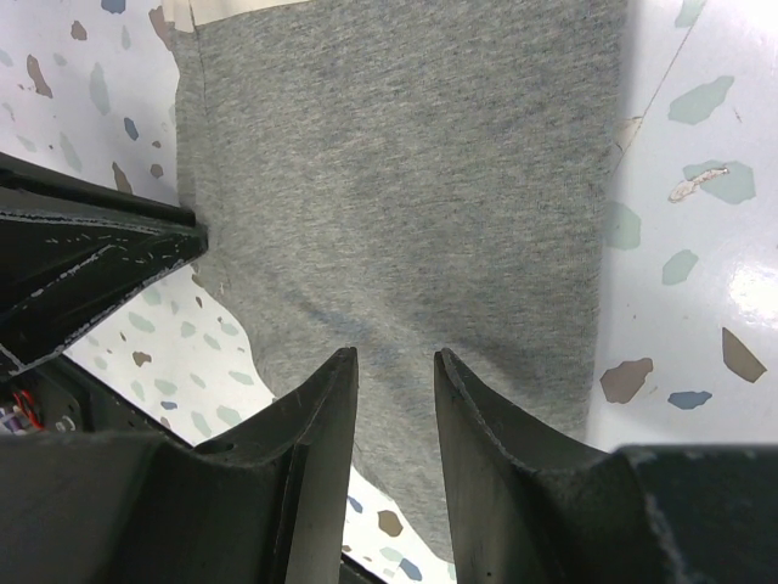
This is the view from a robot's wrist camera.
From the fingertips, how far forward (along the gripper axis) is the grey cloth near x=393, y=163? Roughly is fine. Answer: 0.06 m
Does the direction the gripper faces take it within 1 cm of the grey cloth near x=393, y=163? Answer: No
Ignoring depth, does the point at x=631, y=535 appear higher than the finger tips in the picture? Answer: No
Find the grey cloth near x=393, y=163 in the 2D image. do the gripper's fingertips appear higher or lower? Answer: Lower
